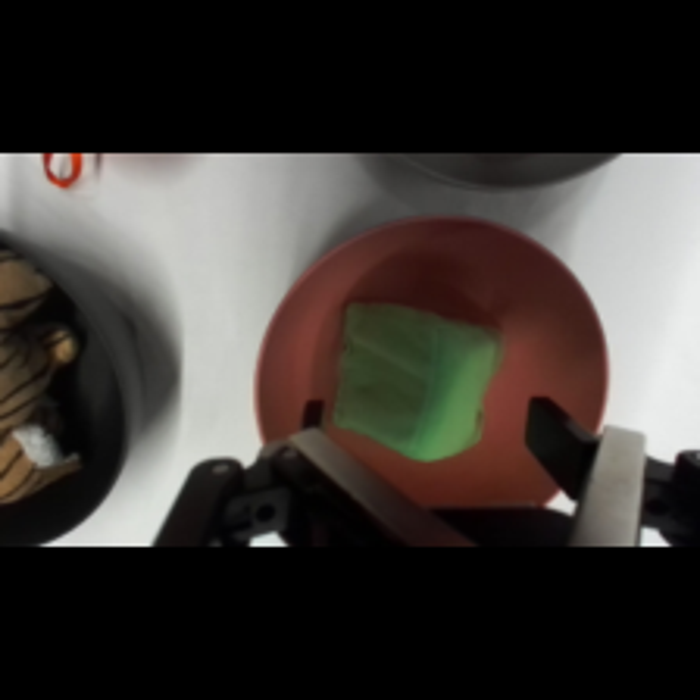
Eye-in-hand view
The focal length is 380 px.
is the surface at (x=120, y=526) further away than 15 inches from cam No
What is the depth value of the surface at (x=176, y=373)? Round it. 24 centimeters.
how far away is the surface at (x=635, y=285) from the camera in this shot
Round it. 24 centimeters or so.
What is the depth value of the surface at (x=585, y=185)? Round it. About 22 centimeters.
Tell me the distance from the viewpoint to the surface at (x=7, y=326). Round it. About 18 centimeters.
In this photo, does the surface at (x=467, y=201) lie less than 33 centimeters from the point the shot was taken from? Yes
